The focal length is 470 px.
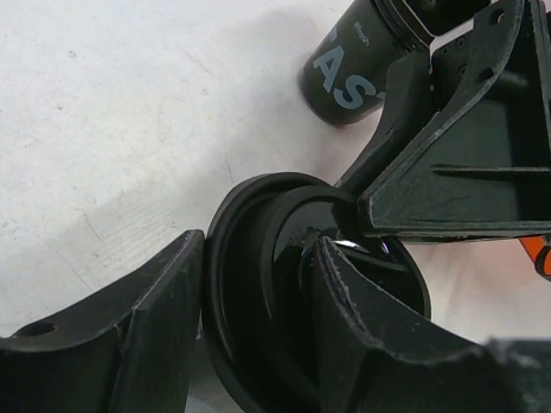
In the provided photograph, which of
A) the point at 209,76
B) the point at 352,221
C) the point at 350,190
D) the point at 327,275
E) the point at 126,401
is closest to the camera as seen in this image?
the point at 126,401

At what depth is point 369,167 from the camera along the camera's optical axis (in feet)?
0.635

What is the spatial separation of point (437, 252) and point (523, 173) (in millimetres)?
217

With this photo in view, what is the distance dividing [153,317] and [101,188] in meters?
0.153

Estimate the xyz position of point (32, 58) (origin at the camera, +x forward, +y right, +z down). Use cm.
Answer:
(22.9, -12.2, -7.4)

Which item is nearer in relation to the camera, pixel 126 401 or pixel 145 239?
pixel 126 401

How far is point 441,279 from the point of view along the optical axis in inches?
14.60

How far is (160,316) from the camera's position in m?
0.092

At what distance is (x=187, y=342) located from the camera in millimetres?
121

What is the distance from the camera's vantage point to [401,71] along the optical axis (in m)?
0.226

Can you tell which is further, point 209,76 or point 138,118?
point 209,76

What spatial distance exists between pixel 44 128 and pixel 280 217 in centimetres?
14.2

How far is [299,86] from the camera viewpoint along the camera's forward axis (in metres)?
0.362

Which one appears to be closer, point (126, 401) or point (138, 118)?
point (126, 401)

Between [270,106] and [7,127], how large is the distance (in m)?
0.173

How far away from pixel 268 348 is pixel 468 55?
0.477 feet

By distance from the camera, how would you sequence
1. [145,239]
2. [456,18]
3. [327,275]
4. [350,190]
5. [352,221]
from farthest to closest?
1. [456,18]
2. [145,239]
3. [350,190]
4. [352,221]
5. [327,275]

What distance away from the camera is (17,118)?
0.697ft

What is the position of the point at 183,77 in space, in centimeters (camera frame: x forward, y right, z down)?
(28.9, -5.8, -8.0)

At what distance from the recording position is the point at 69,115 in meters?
0.229

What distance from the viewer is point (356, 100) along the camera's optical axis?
13.43 inches

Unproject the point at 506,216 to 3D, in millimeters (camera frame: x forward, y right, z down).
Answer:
(177, 87, 4)

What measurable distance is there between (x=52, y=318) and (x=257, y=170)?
22.0 cm
